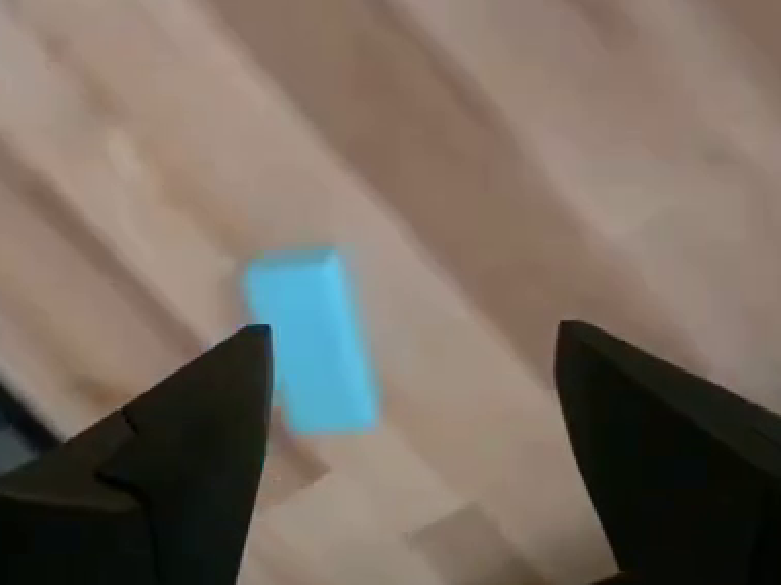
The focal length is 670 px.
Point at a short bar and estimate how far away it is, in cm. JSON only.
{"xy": [312, 341], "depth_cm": 22.0}
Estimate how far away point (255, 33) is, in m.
0.19
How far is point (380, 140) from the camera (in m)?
0.20
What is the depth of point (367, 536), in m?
0.26
